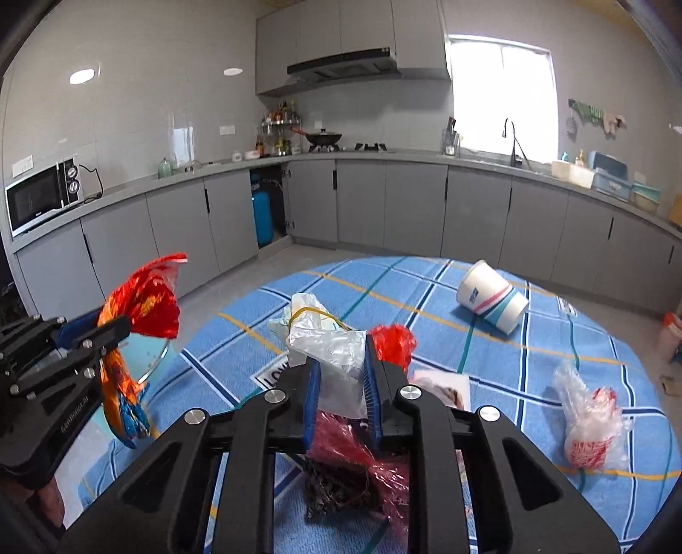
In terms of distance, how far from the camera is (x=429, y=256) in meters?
1.801

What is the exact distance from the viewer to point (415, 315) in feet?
1.086

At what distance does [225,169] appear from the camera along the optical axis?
4.739ft

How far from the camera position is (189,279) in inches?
56.06

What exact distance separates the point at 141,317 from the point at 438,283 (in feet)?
1.266

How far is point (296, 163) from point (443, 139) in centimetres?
123.3

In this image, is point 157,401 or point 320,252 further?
point 320,252

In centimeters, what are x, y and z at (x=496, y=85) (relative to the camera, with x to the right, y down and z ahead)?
(130.9, -159.9, 141.1)

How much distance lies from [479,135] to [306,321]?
7.523 feet

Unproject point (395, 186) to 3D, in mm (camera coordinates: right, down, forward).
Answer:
(397, -632, 1690)

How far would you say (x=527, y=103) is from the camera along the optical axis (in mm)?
1350

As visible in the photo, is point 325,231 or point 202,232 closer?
point 202,232

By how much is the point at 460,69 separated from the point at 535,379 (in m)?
2.404

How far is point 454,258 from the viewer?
1716mm

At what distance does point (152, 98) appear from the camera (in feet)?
3.963

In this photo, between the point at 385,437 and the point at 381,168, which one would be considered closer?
the point at 385,437

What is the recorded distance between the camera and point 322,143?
1.982 m

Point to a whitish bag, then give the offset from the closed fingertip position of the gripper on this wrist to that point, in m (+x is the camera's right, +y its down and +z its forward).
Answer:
(324, 341), offset (-0.007, -0.010, -0.019)
